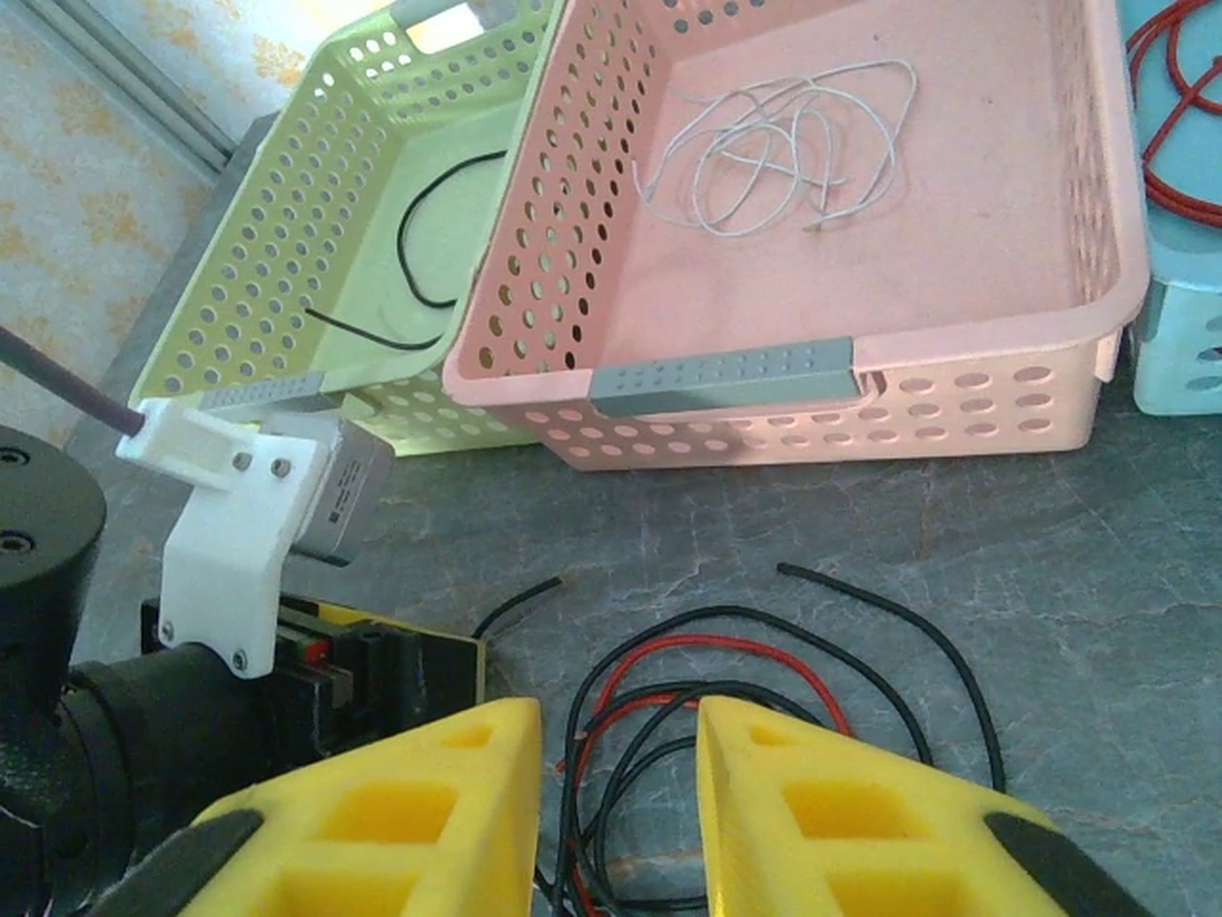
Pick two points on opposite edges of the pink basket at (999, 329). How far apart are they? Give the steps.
Real size ≈ 21.4 cm
Edges: (495, 234), (1142, 234)
Size in pixels = 1142 - 495 = 647 px
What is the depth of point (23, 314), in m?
0.614
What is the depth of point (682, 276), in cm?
34.8
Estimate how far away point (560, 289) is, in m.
0.329
